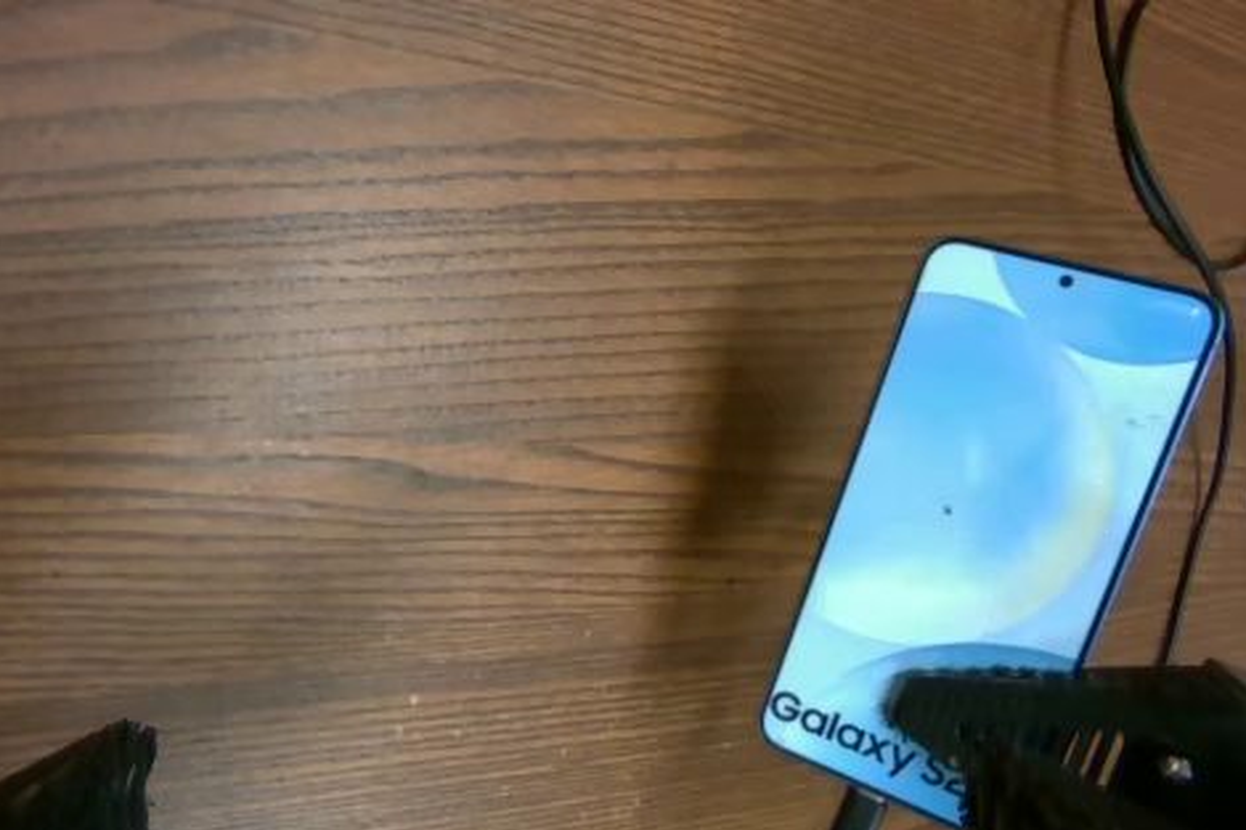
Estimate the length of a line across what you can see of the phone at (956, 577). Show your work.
Physical size ≈ 15.5 cm
Edge pixels: (870, 789), (1084, 269)
Size in pixels = sqrt((1084 - 870)^2 + (789 - 269)^2) = 562 px
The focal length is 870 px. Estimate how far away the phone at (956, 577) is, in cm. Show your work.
Depth = focal length * physical size / size in pixels = 870 * 15.5 / 562 = 24.0 cm
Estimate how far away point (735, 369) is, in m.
0.326
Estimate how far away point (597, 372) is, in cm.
30.1
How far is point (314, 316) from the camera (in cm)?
25.9
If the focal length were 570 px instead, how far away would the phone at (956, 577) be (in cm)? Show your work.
Depth = focal length * physical size / size in pixels = 570 * 15.5 / 562 = 15.7 cm
